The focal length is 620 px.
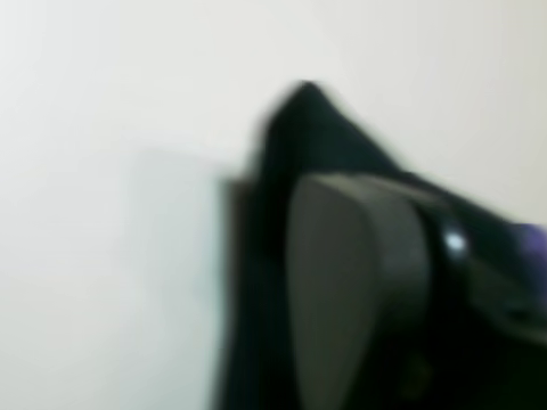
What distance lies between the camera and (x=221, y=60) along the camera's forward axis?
0.295 meters

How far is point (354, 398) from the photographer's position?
0.084 metres

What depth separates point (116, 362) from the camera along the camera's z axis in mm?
224

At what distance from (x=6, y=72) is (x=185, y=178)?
8.6cm

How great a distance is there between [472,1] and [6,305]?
1.220 feet

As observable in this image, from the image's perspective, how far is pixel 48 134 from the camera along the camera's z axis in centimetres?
22.7

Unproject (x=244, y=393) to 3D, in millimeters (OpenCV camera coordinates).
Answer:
(-12, 77, 251)

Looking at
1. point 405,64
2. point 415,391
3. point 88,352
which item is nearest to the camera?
point 415,391

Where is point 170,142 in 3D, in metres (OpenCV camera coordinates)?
(-0.045, -0.027, 0.266)

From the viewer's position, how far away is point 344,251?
0.089 m

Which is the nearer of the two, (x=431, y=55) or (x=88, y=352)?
(x=88, y=352)

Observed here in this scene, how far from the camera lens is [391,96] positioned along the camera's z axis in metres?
0.375

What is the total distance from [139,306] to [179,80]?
103 millimetres

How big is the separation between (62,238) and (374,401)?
0.541 ft

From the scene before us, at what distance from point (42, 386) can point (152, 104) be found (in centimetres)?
12.6

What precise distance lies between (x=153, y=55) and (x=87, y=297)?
111 millimetres

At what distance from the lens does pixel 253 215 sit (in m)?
0.281

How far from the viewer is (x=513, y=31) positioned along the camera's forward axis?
0.481 metres

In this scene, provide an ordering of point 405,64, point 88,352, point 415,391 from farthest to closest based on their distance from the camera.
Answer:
1. point 405,64
2. point 88,352
3. point 415,391

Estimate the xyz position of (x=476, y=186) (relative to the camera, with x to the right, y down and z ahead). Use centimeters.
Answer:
(11.8, -1.0, 41.4)

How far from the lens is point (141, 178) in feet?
0.826

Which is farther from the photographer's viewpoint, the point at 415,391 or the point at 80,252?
the point at 80,252
